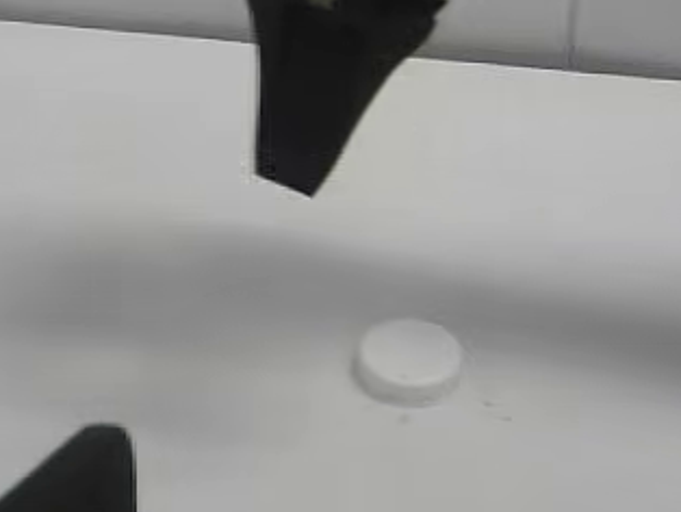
How far from the camera would you say the spot at (293, 263) is?
(A) 50 centimetres
(B) 26 centimetres
-> A
Tell me the distance from the viewpoint to the spot at (178, 302).
(A) 31 centimetres
(B) 20 centimetres
(C) 47 centimetres
(D) 13 centimetres
-> C
What depth would a depth sensor at the camera report for the spot at (324, 346)?
(A) 77 centimetres
(B) 45 centimetres
(C) 130 centimetres
-> B
The spot at (549, 461) — depth?
(A) 28 centimetres
(B) 85 centimetres
(C) 59 centimetres
(D) 41 centimetres
-> D
In this photo, does the spot at (510, 456) lie less than 90 centimetres from the point the shot was taken from?
(A) Yes
(B) No
-> A
distance from camera to the spot at (343, 389)?
(A) 43 centimetres
(B) 116 centimetres
(C) 71 centimetres
(D) 26 centimetres
-> A
Estimate depth: the spot at (322, 408).
(A) 42 centimetres
(B) 65 centimetres
-> A
